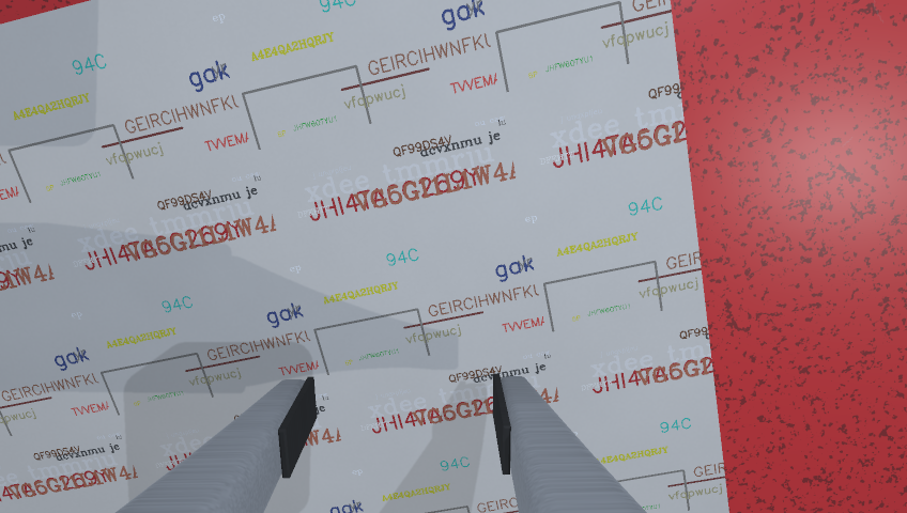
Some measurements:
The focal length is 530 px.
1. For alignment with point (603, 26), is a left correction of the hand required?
Nope
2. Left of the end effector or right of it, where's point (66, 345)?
left
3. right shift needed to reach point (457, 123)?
Yep
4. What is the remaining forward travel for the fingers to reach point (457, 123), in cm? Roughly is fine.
2
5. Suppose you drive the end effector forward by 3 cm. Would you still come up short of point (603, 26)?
Nope
